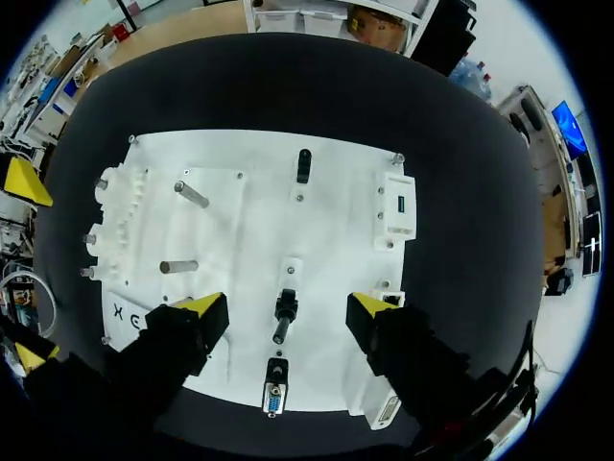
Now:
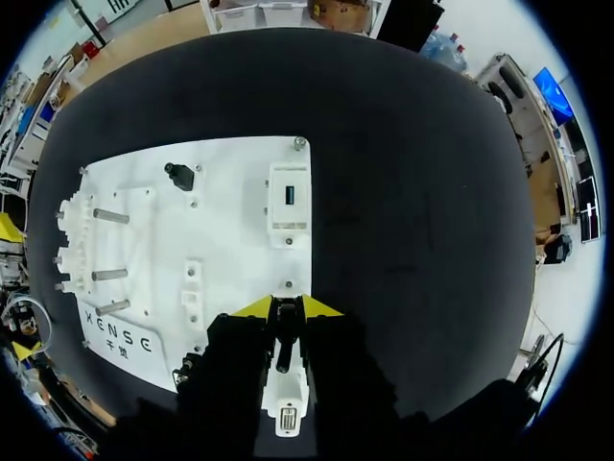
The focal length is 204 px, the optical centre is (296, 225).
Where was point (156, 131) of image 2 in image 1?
[239, 114]
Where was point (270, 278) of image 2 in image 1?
[369, 277]
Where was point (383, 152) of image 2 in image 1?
[450, 176]
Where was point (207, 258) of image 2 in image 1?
[309, 256]
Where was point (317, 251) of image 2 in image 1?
[405, 255]
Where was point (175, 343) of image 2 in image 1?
[248, 348]
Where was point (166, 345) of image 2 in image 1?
[234, 350]
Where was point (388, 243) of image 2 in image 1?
[451, 253]
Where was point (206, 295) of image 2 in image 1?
[303, 294]
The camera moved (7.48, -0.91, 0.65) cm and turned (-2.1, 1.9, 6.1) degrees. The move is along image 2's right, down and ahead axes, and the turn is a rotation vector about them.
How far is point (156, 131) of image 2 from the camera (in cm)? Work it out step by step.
In image 1: (239, 114)
Lens distortion: too large to triangulate
Estimated depth ≈ 16.1 cm
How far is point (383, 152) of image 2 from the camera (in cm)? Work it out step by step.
In image 1: (450, 176)
Lens distortion: too large to triangulate
Estimated depth ≈ 16.5 cm
